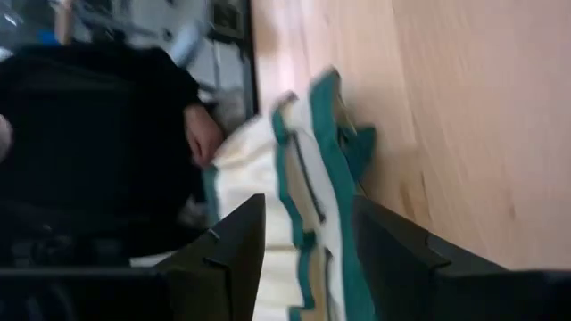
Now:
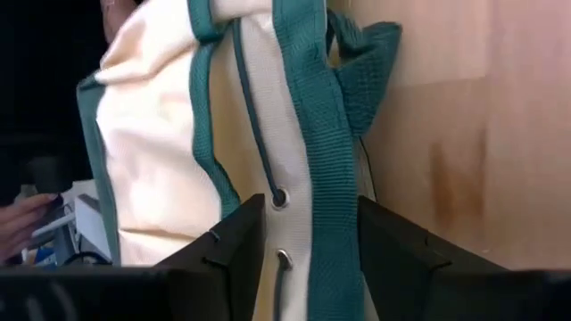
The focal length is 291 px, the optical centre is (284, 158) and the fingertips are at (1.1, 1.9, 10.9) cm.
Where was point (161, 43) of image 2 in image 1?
[257, 144]
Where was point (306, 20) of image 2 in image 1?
[328, 130]
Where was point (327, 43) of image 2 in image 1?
[338, 139]
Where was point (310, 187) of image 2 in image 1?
[337, 209]
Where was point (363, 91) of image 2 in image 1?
[356, 158]
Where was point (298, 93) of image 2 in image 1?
[327, 161]
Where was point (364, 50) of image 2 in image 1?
[354, 139]
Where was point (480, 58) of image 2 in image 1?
[413, 141]
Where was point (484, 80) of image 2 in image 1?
[417, 151]
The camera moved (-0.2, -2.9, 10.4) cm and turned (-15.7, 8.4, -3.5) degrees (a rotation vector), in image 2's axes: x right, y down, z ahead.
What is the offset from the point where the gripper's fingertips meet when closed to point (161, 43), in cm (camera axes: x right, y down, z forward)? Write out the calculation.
In image 1: (257, 144)
Lens distortion: small
Corrected for the turn = (257, 144) rotated by (15.7, -8.4, 3.5) degrees = (214, 56)
Disparity in x = 214 - 161 = 53 px
Pixels from centre = 214 - 284 = -70 px
Depth = (focal length · move right - pixels from centre · move ahead) / disparity = (291 · (-0.2) - (-70) · 10.4) / 53 = (-58.2 - (-728)) / 53 = 669.8 / 53 = 12.6 cm
Right of the camera = (x - centre x) · depth / focal length = (161 - 284) · 12.6 / 291 = -5.3 cm
Down from the camera = (y - centre y) · depth / focal length = (43 - 158) · 12.6 / 291 = -5.0 cm
Offset = (right, down, depth) - fingertips = (-5.3, -5.0, 12.6) - (1.1, 1.9, 10.9) = (-6.4, -6.9, 1.7) cm
Between the fingers? no
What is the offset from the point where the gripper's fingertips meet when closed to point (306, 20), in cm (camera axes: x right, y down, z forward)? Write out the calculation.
In image 1: (328, 130)
Lens distortion: small, but the point shifts too little to triangulate reliably
Depth ≈ 9.1 cm
Right of the camera = (x - centre x) · depth / focal length = (306 - 284) · 9.1 / 291 = 0.7 cm
Down from the camera = (y - centre y) · depth / focal length = (20 - 158) · 9.1 / 291 = -4.3 cm
Offset = (right, down, depth) - fingertips = (0.7, -4.3, 9.1) - (1.1, 1.9, 10.9) = (-0.4, -6.2, -1.8) cm
Between the fingers? no
